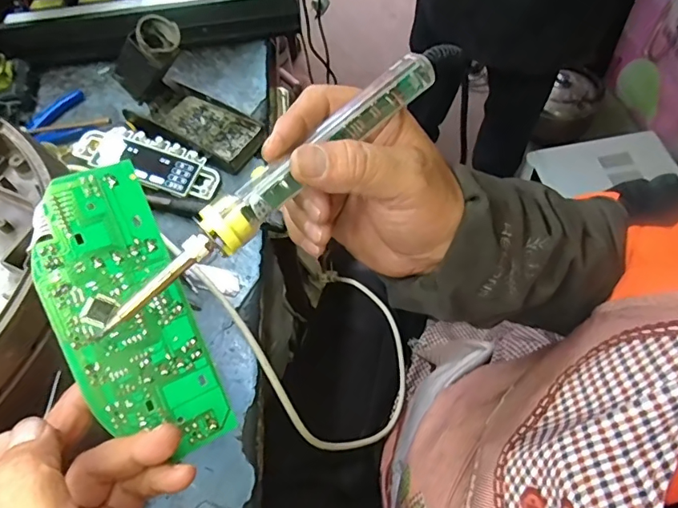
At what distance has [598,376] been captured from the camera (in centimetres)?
26.2

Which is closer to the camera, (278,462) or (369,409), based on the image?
(278,462)

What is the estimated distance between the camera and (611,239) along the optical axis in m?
0.356

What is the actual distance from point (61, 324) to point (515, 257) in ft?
0.829

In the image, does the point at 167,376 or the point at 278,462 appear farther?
the point at 278,462

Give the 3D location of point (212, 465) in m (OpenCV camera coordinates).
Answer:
(-0.101, 0.170, 0.395)

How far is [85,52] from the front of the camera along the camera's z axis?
2.249ft

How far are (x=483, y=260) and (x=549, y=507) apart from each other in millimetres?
129

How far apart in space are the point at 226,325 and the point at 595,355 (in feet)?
1.012

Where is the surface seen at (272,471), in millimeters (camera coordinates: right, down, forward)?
(-67, 220, 498)

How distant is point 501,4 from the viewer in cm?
83.5

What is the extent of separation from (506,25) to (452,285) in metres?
0.764

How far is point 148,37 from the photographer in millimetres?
512

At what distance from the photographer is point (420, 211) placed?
0.260 m

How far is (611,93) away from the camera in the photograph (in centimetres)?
171.3

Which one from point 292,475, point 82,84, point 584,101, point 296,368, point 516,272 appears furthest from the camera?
point 584,101

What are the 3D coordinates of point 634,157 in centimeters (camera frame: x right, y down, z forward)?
(75.5, -24.7, 126.0)

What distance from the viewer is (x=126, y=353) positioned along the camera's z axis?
0.833ft

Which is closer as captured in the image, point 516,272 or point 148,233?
point 148,233

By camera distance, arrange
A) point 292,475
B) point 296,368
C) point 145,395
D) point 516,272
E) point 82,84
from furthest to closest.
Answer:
1. point 82,84
2. point 296,368
3. point 292,475
4. point 516,272
5. point 145,395

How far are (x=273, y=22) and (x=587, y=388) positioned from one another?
1.955ft

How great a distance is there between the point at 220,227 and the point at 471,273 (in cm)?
14.6

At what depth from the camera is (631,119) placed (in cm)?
167.9
